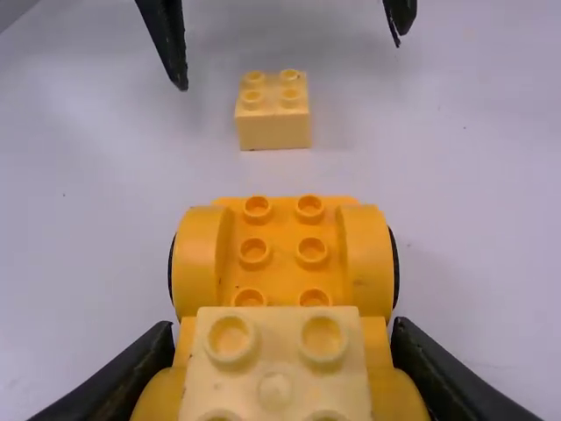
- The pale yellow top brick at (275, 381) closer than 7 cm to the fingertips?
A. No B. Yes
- B.
